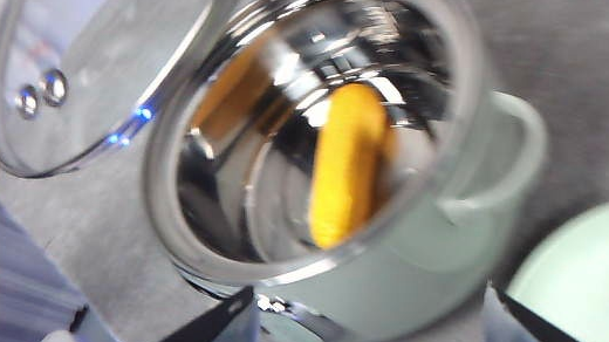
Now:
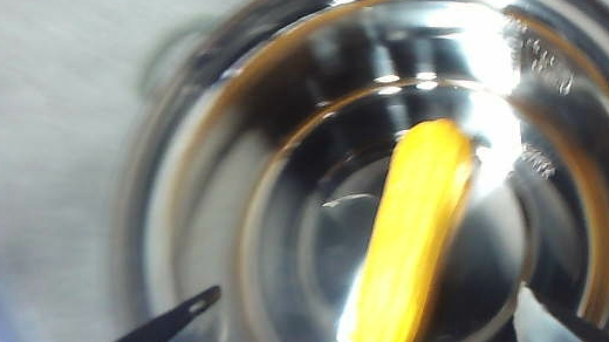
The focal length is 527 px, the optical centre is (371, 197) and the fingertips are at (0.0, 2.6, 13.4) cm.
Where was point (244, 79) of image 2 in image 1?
[225, 82]
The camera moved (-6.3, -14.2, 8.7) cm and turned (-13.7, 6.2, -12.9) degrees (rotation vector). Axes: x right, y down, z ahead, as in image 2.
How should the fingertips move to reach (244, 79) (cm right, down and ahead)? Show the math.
Same point in image 1: (225, 82)
Lens distortion: small
Without the rotation = (225, 82) rotated by (13.7, -6.2, 12.9) degrees = (193, -109)
Shift in y = -109 − 79 = -188 px
Pixels from centre = -109 − 197 = -306 px
Depth = (focal length × move down − pixels from centre × move ahead) ÷ shift = (527 × (-14.2) − (-306) × 8.7) ÷ (-188) = (-7483.4 − (-2662.2)) ÷ (-188) = -4821.2 ÷ (-188) = 25.6 cm
Right of the camera = (x − centre x) × depth ÷ focal length = (244 − 371) × 25.6 ÷ 527 = -6.2 cm
Down from the camera = (y − centre y) × depth ÷ focal length = (79 − 197) × 25.6 ÷ 527 = -5.7 cm
Offset = (right, down, depth) − fingertips = (-6.2, -5.7, 25.6) − (0.0, 2.6, 13.4) = (-6.2, -8.3, 12.2) cm
If I closed now, would that point be between the fingertips? no
